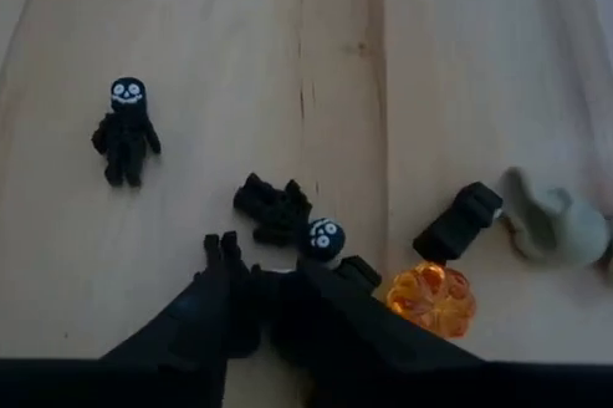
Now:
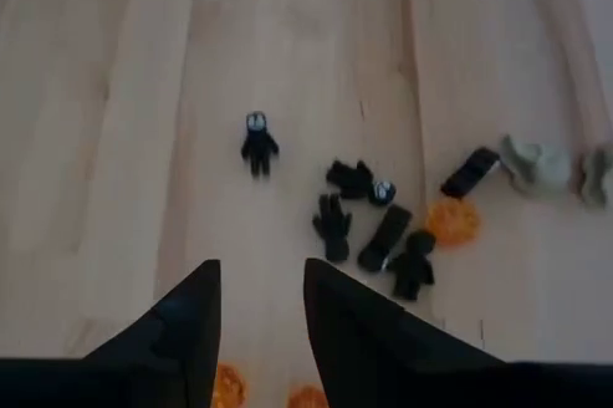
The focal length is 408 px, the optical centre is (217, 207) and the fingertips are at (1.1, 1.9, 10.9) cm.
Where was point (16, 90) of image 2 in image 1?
out of view
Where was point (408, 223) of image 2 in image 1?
[374, 290]
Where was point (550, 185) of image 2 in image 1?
[578, 255]
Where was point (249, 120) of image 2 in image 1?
[115, 89]
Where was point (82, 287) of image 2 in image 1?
out of view
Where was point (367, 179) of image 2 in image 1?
[300, 214]
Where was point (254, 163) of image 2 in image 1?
[114, 164]
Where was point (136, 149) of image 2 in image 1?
out of view
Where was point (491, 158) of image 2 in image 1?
[492, 203]
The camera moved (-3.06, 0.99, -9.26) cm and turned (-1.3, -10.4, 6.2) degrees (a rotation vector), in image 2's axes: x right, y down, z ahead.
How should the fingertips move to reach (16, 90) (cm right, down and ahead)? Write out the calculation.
Same point in image 1: out of view, so can't triangulate
Depth by eye ≈ 26.8 cm
Right of the camera ≈ -13.3 cm
Down from the camera ≈ -7.8 cm
Offset = (right, down, depth) - fingertips = (-13.3, -7.8, 26.8) - (1.1, 1.9, 10.9) = (-14.4, -9.7, 15.9) cm
Between the fingers? no
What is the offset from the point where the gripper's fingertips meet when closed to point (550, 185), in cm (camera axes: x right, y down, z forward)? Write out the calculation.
Same point in image 1: (578, 255)
Lens distortion: small
Corrected for the turn = (578, 255) rotated by (1.3, 10.4, -6.2) degrees = (740, 203)
Disparity in x = 740 - 550 = 190 px
Pixels from centre = 740 - 217 = 523 px
Depth = (focal length · move right - pixels from centre · move ahead) / disparity = (408 · (-3.06) - 523 · (-9.26)) / 190 = (-1248.48 - (-4842.98)) / 190 = 3594.5 / 190 = 18.9 cm
Right of the camera ≈ 15.7 cm
Down from the camera ≈ -1.0 cm
Offset = (right, down, depth) - fingertips = (15.7, -1.0, 18.9) - (1.1, 1.9, 10.9) = (14.6, -2.9, 8.0) cm
Between the fingers? no
